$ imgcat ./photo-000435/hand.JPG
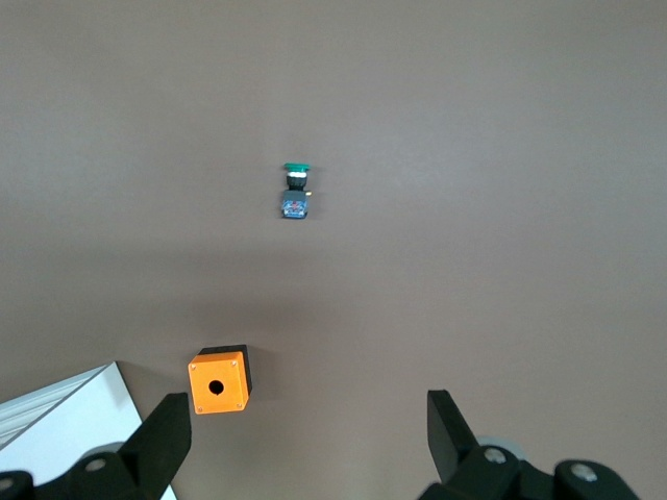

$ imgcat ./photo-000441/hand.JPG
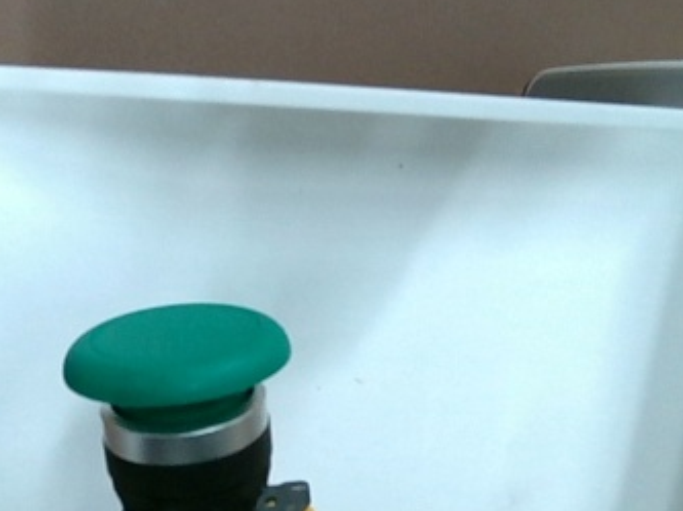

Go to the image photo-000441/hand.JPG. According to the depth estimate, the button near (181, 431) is 12.2 centimetres from the camera.
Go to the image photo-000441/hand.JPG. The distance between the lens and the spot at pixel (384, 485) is 25.5 centimetres.
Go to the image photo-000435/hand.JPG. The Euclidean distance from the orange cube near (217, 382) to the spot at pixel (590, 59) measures 71.3 centimetres.
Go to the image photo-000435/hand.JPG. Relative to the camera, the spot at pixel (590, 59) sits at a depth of 57.3 centimetres.
